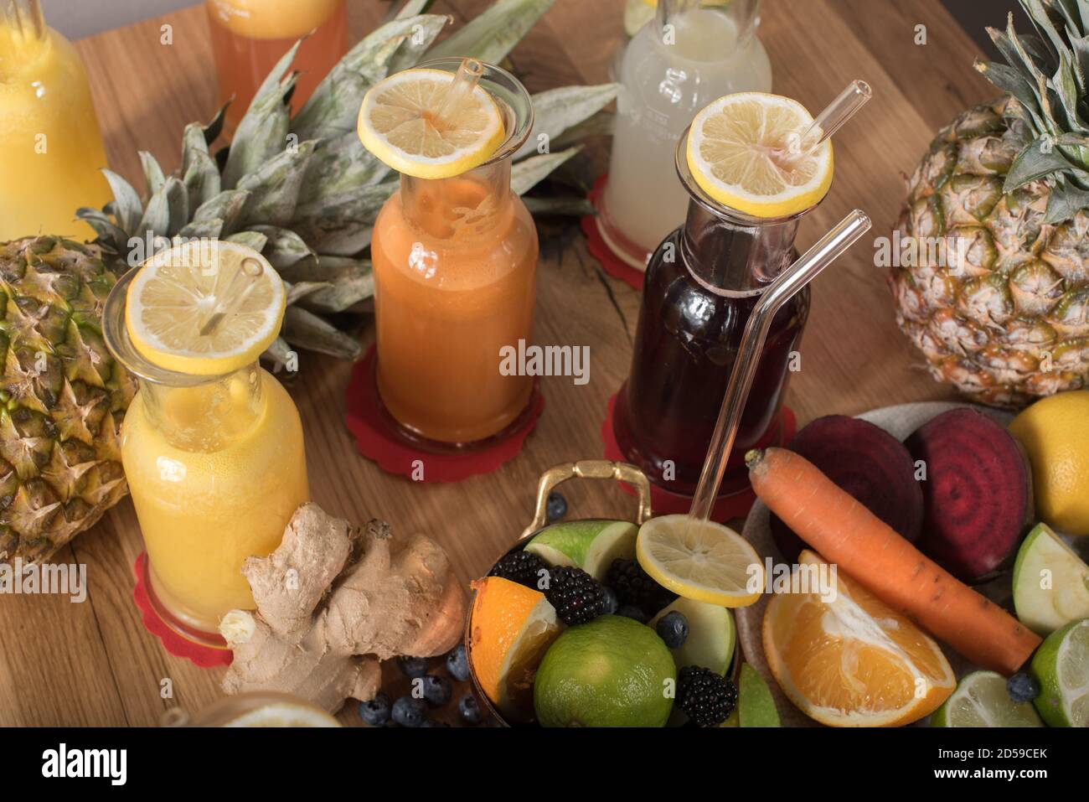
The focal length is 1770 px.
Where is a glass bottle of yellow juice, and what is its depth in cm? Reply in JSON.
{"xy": [205, 425], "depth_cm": 70.2}
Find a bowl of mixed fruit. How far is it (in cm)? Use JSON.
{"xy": [613, 623], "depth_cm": 70.7}
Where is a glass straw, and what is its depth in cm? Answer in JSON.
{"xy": [756, 344], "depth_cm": 71.9}
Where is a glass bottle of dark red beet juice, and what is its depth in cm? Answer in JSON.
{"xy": [704, 341], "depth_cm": 76.8}
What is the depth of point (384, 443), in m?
0.84
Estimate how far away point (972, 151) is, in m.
0.81
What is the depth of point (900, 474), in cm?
79.1
